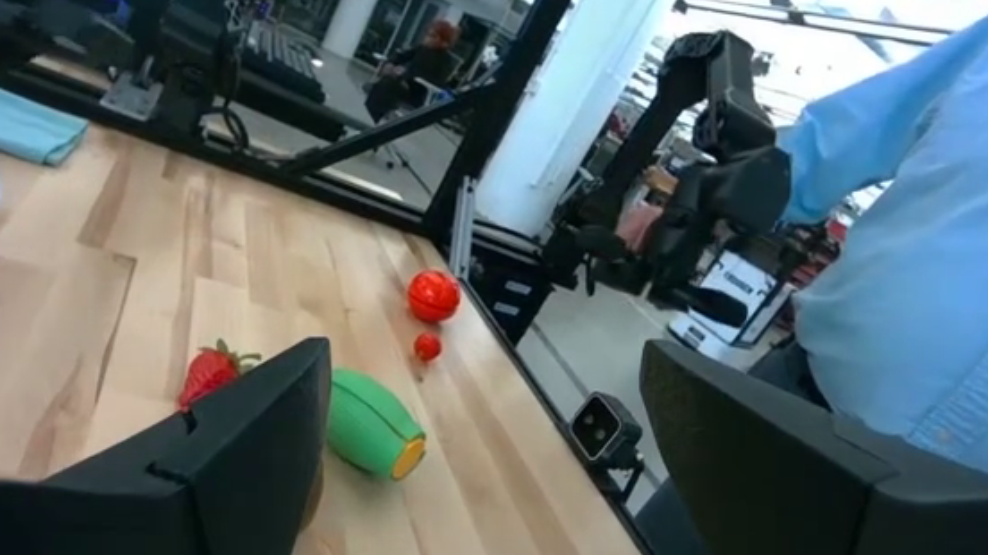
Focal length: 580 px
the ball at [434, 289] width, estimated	5.4 centimetres
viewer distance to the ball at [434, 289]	59.5 centimetres
